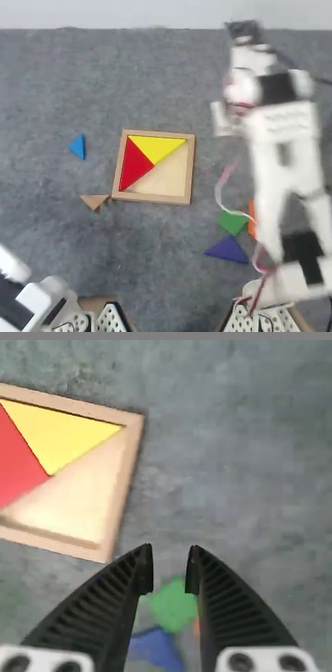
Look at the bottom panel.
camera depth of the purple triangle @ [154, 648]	0.28 m.
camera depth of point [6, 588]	0.28 m.
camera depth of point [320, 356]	0.23 m.
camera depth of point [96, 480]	0.26 m.
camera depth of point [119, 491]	0.25 m.
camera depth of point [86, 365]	0.24 m.
